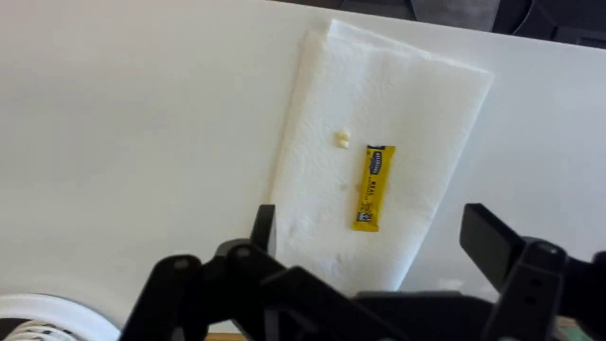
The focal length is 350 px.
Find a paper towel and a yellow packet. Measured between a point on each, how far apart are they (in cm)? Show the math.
Paper towel: pixel (379, 89), depth ≈ 34.2 cm
Yellow packet: pixel (379, 153), depth ≈ 36.2 cm
Gap across the image ≈ 6.2 cm
Depth gap = 36.2 − 34.2 = 2.0 cm
Straight-line distance = √(gap across the image² + depth gap²) = √(6.2² + 2.0²) = 6.5 cm
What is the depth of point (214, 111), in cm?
34.6
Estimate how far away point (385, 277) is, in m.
0.415
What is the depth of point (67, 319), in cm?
39.6
